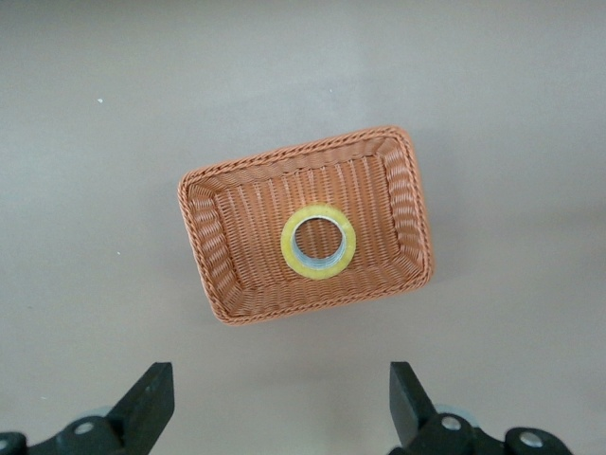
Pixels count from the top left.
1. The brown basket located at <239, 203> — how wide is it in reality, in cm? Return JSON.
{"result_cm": 24.2}
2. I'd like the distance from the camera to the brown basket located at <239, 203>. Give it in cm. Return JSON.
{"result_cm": 58.7}
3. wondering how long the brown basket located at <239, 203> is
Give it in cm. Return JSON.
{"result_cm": 34.3}
